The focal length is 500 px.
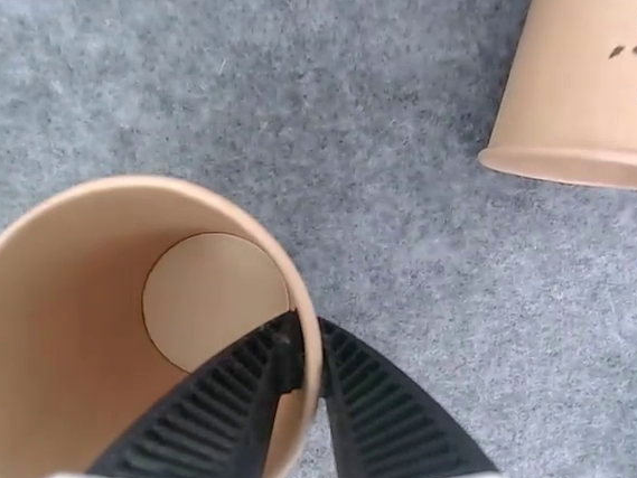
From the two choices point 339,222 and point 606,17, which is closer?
point 606,17

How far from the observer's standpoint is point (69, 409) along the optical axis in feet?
0.479

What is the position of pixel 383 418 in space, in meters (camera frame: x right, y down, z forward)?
(0.012, 0.034, 0.094)

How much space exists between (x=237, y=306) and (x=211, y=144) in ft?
0.197

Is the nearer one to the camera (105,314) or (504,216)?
(105,314)

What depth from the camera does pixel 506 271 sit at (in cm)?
20.9

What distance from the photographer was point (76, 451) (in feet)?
0.455

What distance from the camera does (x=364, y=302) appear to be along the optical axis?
0.676ft

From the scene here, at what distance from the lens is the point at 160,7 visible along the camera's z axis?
0.581 ft

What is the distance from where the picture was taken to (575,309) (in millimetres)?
217

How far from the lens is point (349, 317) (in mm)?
207

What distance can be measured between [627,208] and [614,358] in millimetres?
70

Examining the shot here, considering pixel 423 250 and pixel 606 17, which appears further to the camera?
pixel 423 250

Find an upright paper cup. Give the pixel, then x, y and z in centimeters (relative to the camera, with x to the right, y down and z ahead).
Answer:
[74, 318], at (-7.4, 2.4, 15.6)

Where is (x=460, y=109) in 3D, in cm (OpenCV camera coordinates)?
(5.5, -5.0, 19.3)

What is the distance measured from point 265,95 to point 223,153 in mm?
26

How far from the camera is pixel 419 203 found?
199mm

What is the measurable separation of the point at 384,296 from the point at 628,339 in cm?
11.8
